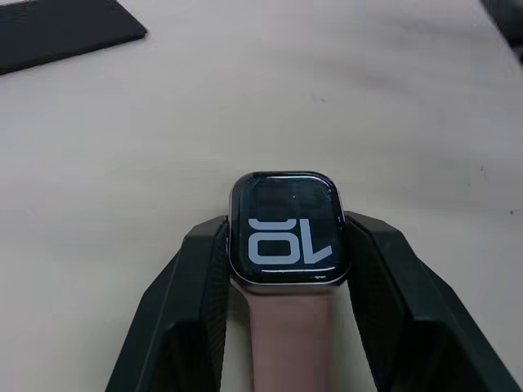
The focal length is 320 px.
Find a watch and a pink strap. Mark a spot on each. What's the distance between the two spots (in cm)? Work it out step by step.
Watch: at (288, 252), depth ≈ 8.7 cm
Pink strap: at (289, 324), depth ≈ 8.4 cm
Gap across the image ≈ 1.9 cm
Depth gap = 8.7 − 8.4 = 0.3 cm
Total distance = √(gap across the image² + depth gap²) = √(1.9² + 0.3²) = 1.9 cm
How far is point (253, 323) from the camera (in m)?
0.09
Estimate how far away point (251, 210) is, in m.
0.10
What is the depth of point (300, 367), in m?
0.08
